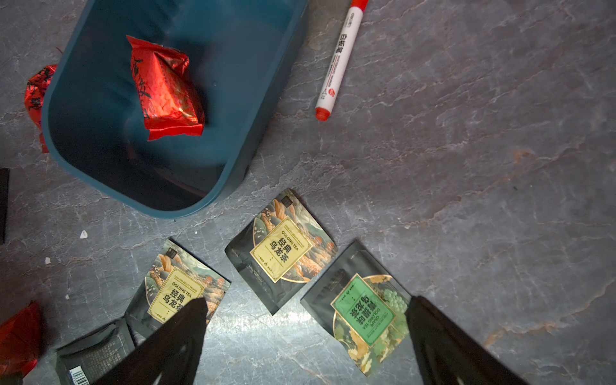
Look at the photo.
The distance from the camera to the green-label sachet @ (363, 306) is 20.6 centimeters.
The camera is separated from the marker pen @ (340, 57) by 20.9 centimeters.
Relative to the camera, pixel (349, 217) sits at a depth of 21.6 centimeters.
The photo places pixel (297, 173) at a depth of 22.2 centimeters.
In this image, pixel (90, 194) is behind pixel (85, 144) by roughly 4.5 centimeters.
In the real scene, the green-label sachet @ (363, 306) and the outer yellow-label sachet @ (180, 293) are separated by 18.2 centimeters, point to point.
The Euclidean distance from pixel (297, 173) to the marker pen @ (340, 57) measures 11.3 centimeters.
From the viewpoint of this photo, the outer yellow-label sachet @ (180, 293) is 21.9 centimeters away.
